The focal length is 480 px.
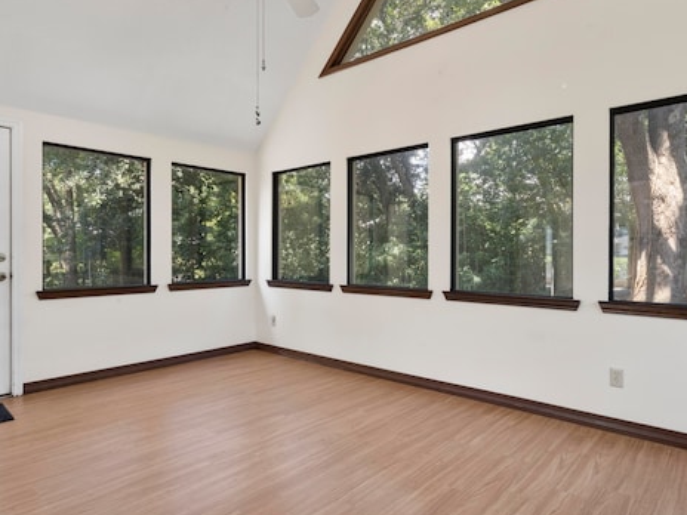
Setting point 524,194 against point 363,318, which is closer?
point 524,194

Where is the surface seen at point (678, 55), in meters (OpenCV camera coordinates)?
(1.92, -1.16, 2.74)

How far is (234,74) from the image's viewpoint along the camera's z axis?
4422 mm

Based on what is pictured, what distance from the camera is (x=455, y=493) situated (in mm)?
2221

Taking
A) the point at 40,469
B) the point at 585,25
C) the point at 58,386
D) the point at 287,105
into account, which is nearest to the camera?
the point at 40,469

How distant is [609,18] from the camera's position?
2.98 meters

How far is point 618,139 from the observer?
2994mm

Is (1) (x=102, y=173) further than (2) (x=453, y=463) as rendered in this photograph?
Yes

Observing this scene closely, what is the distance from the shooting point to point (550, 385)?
3.24 meters

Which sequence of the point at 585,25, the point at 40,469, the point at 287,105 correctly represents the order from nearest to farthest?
the point at 40,469
the point at 585,25
the point at 287,105

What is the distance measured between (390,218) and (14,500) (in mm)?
3187

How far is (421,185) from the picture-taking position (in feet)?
13.2

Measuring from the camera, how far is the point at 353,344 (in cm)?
445

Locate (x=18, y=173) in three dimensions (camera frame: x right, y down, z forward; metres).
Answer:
(-2.51, -0.65, 3.68)

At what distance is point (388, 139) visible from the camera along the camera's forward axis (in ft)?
13.7

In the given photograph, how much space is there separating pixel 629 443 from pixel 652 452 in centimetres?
13

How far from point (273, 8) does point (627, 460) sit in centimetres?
408

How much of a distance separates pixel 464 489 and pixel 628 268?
1.73 m

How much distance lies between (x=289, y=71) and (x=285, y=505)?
3938 mm

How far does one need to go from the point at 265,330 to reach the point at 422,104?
9.62ft

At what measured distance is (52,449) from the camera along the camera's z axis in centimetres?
271

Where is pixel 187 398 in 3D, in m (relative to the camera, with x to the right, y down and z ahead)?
(-1.19, 1.08, 3.62)
